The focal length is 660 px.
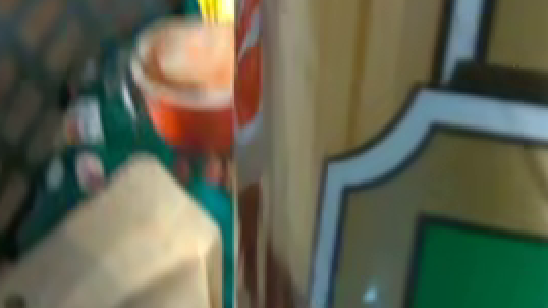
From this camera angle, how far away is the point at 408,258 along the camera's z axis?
0.166 feet

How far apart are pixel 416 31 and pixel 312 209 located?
1.7cm

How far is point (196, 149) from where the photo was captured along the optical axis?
0.28 metres

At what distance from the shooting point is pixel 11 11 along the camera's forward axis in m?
0.28

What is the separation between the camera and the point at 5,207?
0.31 m

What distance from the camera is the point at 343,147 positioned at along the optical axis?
5.3 centimetres

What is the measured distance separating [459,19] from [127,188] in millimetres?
225

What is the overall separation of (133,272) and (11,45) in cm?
10.8

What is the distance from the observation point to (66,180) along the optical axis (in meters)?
0.30

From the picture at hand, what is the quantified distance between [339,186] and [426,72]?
12mm

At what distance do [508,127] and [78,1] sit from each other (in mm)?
284

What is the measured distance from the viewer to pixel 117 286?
9.81 inches

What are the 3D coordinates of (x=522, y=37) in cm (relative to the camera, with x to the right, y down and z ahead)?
(1.8, -0.8, 4.6)

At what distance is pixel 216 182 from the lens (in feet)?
0.90

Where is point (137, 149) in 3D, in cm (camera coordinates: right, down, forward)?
(-5.6, -0.1, 28.1)

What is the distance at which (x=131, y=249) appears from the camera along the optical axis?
254 mm

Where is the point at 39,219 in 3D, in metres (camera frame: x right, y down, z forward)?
(-0.104, 0.030, 0.306)
